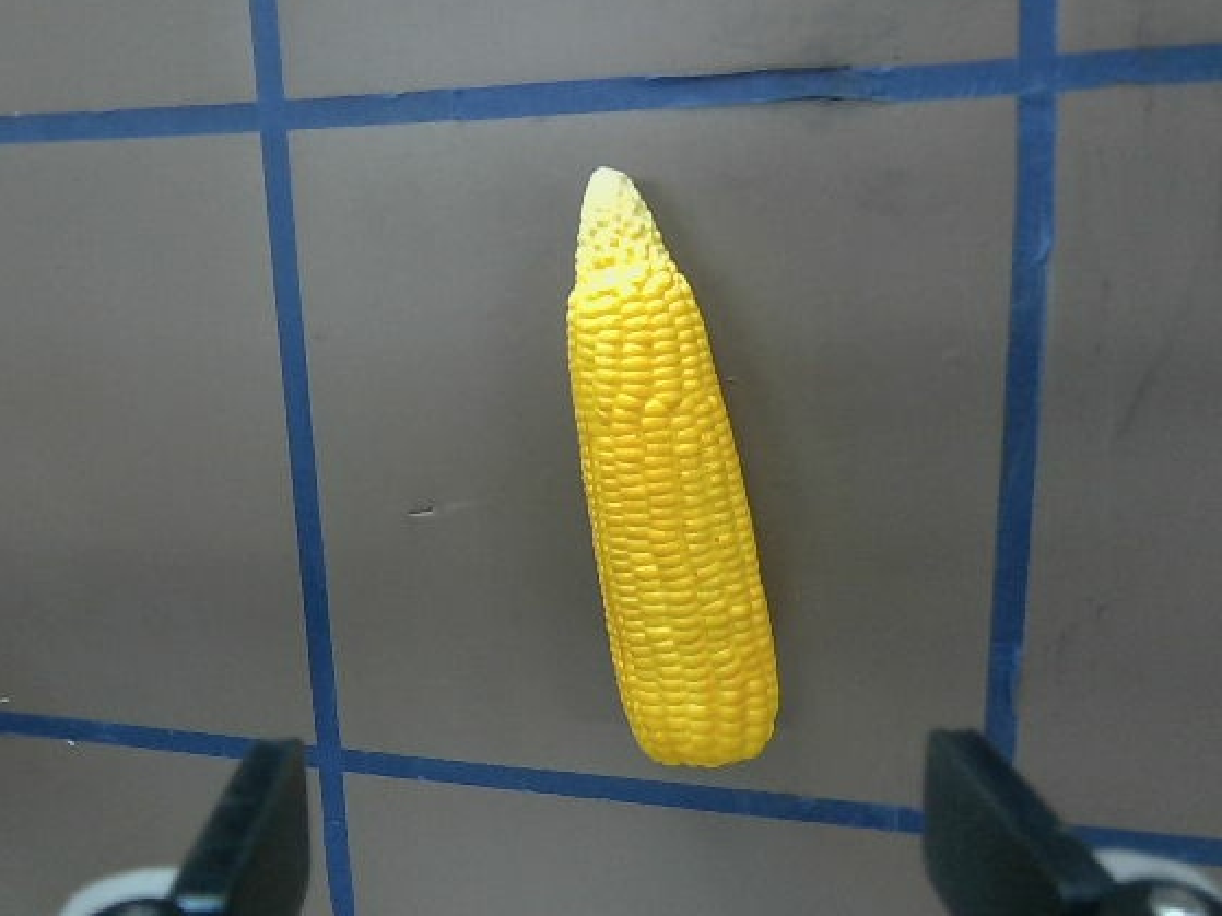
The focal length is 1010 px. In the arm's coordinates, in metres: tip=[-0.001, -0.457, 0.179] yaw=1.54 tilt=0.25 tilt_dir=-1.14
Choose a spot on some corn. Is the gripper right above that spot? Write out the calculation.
Corn: pixel (661, 468)
Going straight down, the gripper lands at: (677, 495)
Offset right in the picture ~ -0.005 m
Offset up in the picture ~ 0.007 m
Picture right, in the arm's axes = (cos(yaw), sin(yaw)) = (cos(1.54), sin(1.54)) = (0.031, 1.000)
Picture up, in the arm's axes = (-sin(yaw), cos(yaw)) = (-1.000, 0.031)
Move = offset right * picture right + offset up * picture up = -0.005 * (0.031, 1.000) + 0.007 * (-1.000, 0.031) = (-0.007, -0.005) m
New position = tip + move = (-0.001, -0.457) + (-0.007, -0.005) = (-0.008, -0.462) m
Distance to move = sqrt((-0.007)**2 + (-0.005)**2) = 0.009 m
Lined up (within 0.02 m)? 0.009 < 0.02, so yes
